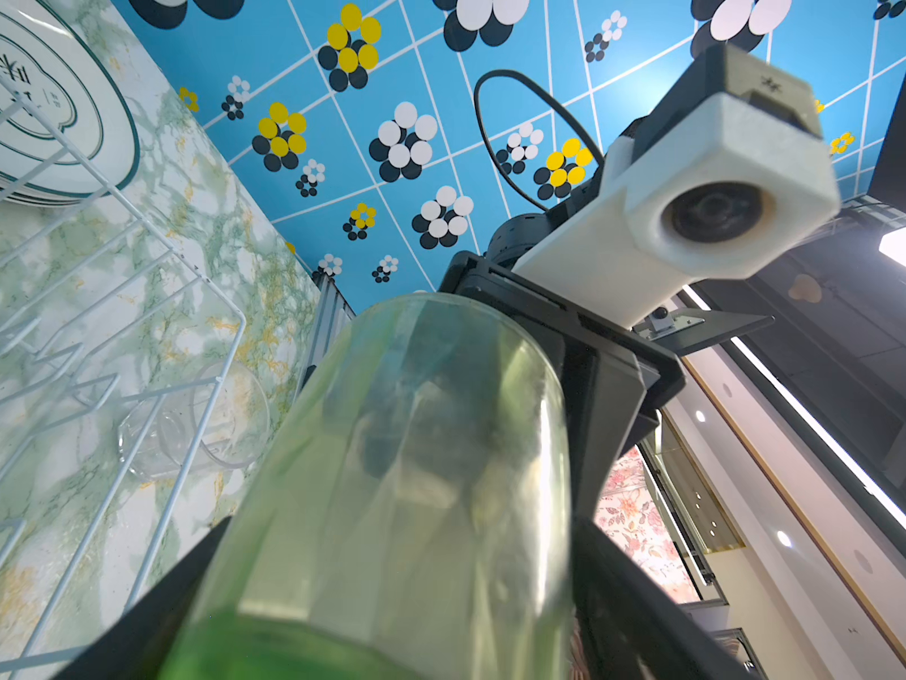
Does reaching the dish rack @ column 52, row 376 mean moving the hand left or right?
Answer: left
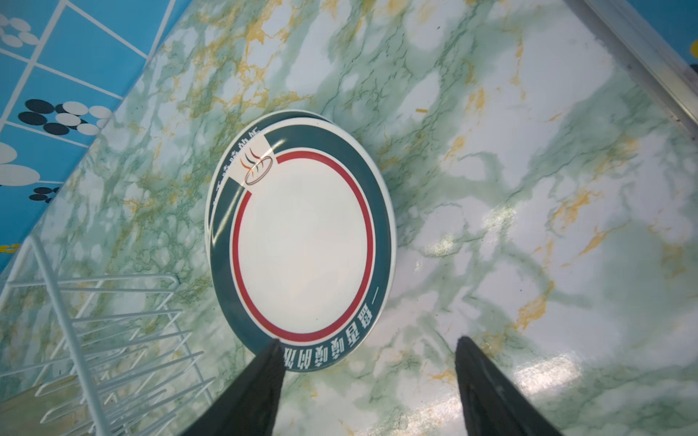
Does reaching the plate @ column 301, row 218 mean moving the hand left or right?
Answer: left
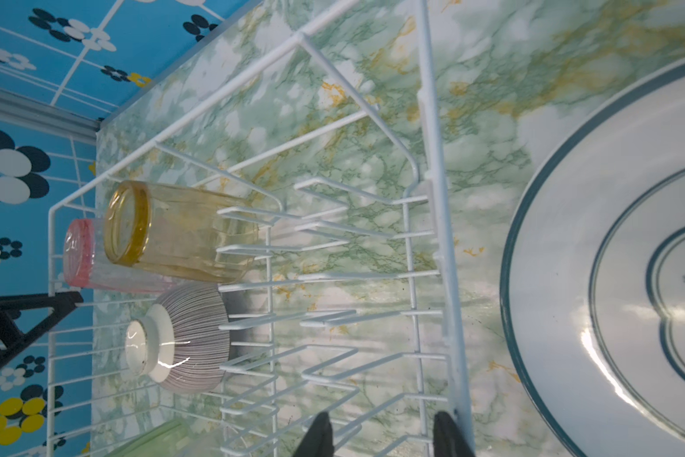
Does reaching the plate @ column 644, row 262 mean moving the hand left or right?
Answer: right
